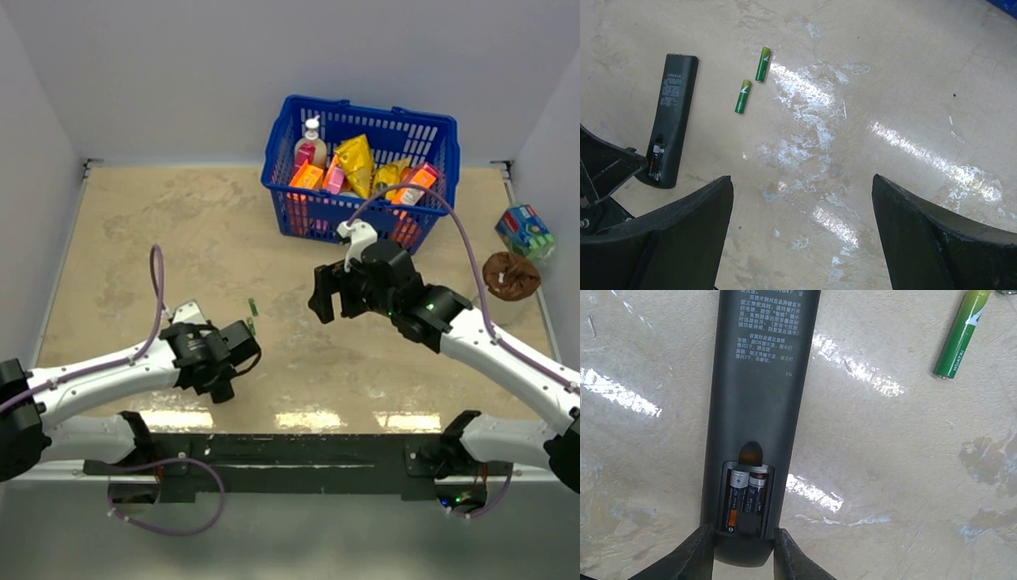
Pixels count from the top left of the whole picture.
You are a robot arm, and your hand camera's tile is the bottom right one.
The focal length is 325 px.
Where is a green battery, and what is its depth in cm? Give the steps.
Pixel: (961, 333)
Edge pixels: (951, 327), (971, 336)
Span in pixels = √((971 − 951)² + (336 − 327)²) = 22 px
Actual span ≈ 1.1 cm
Depth = focal length × actual span / span in pixels = 325 × 1.1 / 22 = 16.3 cm
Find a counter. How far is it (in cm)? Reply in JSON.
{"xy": [614, 447], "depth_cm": 17.9}
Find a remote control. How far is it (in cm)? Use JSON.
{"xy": [763, 381], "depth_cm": 15.5}
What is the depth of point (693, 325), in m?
0.161
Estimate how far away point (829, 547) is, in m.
0.215
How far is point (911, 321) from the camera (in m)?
0.168
